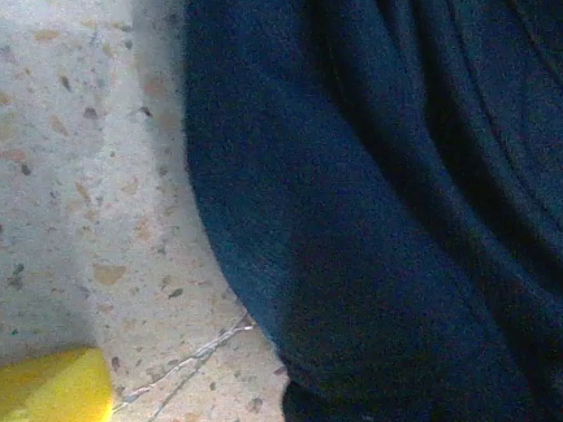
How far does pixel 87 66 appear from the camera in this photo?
0.088 m

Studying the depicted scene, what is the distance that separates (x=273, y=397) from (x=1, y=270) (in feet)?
0.205

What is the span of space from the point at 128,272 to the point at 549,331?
3.51 inches

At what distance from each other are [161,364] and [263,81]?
0.059m

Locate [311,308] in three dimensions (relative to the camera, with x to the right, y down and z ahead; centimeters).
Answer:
(0.6, 1.8, 9.4)

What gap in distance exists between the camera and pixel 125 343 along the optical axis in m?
0.100

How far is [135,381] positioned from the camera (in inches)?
4.03

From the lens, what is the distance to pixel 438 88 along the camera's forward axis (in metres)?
0.107

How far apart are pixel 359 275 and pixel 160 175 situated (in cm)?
4.1

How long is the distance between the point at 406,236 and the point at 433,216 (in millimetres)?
16

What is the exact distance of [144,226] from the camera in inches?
3.84

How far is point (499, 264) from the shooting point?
0.344 feet

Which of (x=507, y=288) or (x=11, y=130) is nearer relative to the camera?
(x=11, y=130)

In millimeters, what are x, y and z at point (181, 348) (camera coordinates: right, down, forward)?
(-20, 28, 105)

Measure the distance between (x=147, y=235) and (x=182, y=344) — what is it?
0.024 metres

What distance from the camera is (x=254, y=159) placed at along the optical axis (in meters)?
0.091

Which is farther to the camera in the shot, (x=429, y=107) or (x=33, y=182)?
(x=429, y=107)

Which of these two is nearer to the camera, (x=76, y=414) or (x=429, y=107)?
(x=76, y=414)

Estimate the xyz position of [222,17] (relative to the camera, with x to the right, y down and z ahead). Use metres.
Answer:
(-0.010, -0.034, 0.088)

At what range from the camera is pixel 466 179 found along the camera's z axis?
113mm

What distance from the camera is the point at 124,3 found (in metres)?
0.088
